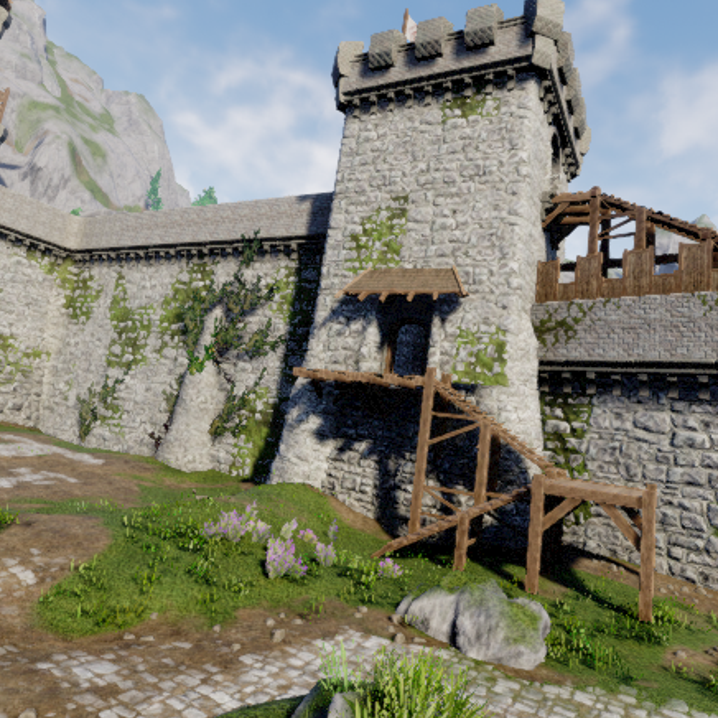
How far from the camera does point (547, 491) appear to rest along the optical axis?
50.0 feet

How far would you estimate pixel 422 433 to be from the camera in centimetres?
1966

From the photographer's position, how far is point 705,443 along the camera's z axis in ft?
57.4

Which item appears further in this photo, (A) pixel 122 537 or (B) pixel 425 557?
(B) pixel 425 557

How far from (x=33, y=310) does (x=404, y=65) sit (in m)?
31.2

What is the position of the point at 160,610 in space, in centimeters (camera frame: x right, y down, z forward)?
(-408, 519, 1182)

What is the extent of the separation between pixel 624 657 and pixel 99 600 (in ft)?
37.1

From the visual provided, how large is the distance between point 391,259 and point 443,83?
8670mm

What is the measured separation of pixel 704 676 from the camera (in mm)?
11122

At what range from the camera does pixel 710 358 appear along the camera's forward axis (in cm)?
1731

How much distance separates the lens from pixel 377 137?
83.4ft

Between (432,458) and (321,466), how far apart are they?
535 centimetres

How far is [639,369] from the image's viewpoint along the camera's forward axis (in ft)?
62.4

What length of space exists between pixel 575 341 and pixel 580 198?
714cm

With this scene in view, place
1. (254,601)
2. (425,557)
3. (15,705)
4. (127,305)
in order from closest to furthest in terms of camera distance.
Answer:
(15,705) → (254,601) → (425,557) → (127,305)

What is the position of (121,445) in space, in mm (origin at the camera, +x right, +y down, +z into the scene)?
(-14843, 5299, 35234)

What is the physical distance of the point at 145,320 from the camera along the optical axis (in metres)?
36.2

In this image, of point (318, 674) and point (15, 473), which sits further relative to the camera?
point (15, 473)

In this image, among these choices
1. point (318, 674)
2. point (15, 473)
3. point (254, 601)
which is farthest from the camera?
point (15, 473)

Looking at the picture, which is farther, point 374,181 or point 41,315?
point 41,315

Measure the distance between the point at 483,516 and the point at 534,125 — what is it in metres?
16.3

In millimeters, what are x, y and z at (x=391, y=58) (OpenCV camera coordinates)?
(1627, -14742, 24766)

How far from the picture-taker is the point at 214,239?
3353 cm
